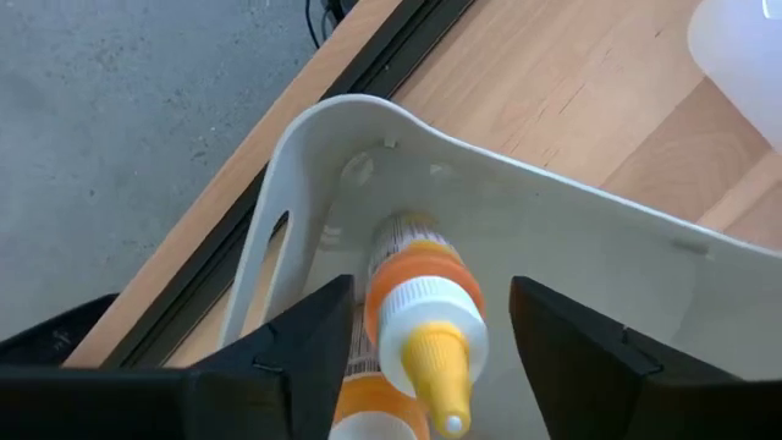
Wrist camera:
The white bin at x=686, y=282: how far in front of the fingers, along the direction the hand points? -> about 7.0 centimetres
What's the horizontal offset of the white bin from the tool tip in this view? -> right by 12.9 centimetres
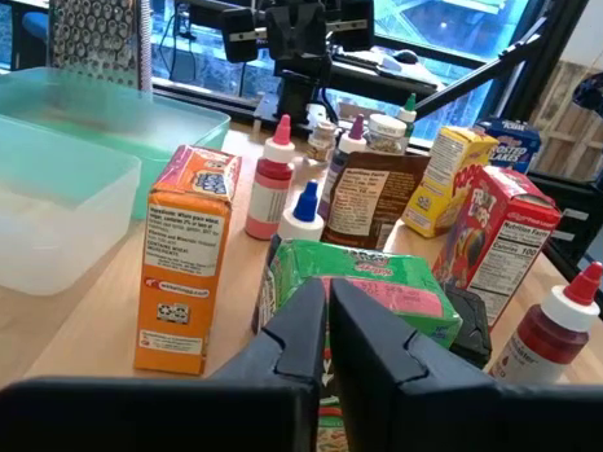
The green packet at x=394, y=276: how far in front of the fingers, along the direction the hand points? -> about 5.7 centimetres
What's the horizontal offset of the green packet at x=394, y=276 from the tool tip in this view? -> right by 3.4 centimetres
